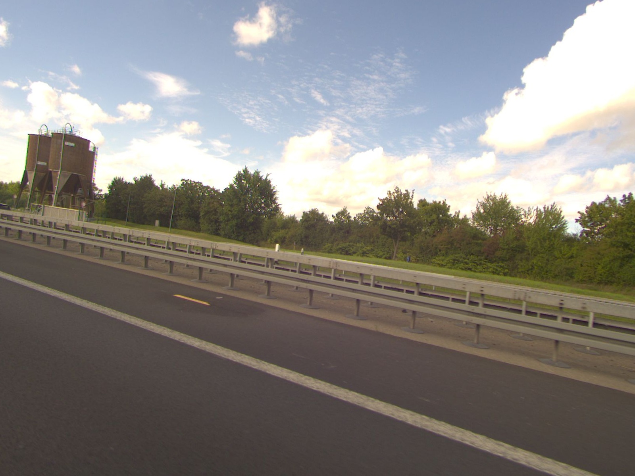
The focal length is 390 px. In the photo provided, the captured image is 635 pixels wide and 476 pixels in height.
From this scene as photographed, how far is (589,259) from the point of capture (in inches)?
1654

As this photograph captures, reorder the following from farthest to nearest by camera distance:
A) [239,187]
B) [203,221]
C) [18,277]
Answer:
[203,221]
[239,187]
[18,277]

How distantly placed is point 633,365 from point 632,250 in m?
44.1

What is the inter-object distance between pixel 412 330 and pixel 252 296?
14.0 feet

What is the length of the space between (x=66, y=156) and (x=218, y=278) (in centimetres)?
7976

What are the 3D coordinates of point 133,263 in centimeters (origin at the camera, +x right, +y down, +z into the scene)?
(-661, 92, 1447)

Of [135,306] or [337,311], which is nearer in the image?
[135,306]

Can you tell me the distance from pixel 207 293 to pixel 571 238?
2038 inches

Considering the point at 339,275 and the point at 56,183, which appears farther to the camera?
the point at 56,183

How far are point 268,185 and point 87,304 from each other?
5880 cm

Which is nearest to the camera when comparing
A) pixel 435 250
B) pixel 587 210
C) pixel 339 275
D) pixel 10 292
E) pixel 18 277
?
pixel 10 292

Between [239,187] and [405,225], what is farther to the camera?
[239,187]

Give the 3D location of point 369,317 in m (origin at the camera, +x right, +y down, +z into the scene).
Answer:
(1.23, 1.81, 9.12)

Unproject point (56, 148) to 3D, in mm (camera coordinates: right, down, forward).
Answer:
(-49531, -16239, 77617)

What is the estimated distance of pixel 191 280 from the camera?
462 inches

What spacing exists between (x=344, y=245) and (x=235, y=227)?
20.2 m

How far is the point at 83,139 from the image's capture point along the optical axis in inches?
3129

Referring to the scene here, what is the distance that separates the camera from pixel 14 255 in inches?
494

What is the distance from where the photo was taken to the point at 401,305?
7.90 meters

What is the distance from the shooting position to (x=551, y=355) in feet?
24.4

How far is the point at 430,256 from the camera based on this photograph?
2308 inches

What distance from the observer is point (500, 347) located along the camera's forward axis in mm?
7575

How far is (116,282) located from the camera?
9.76 meters
